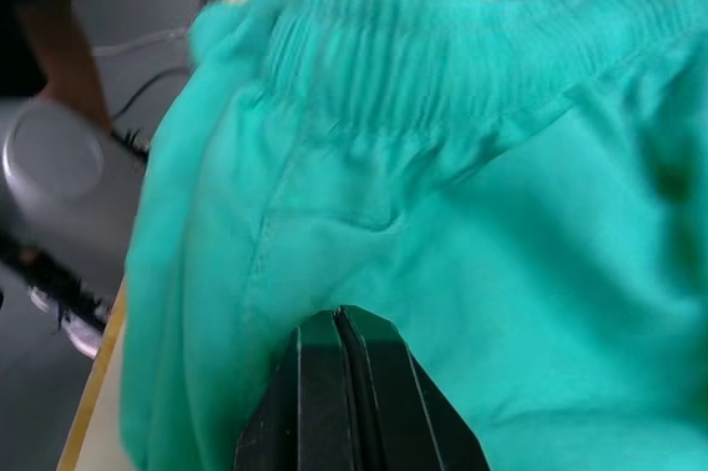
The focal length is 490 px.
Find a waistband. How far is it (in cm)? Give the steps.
Pixel: (387, 57)
Opposite edges: (267, 54), (637, 54)
Size in the image = 637 − 267 = 370 px
Physical size ≈ 7.8 cm
Depth = focal length × physical size ÷ size in the image = 490 × 7.8 ÷ 370 = 10.3 cm
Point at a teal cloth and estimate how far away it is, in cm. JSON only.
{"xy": [458, 163], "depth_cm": 10.0}
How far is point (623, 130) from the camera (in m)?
0.10
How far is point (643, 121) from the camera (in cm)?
10.0
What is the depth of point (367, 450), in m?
0.06
